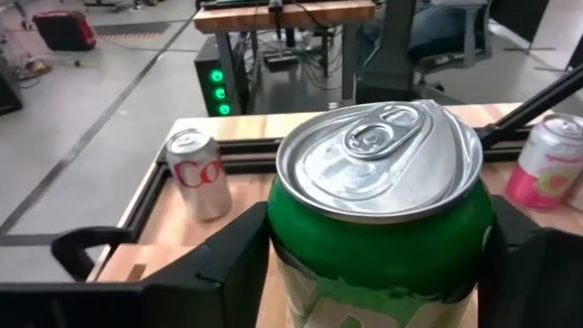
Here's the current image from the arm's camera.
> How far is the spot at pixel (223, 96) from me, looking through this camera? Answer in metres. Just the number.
2.032
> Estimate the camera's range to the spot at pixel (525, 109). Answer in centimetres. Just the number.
46.6
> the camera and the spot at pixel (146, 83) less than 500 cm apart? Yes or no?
Yes.
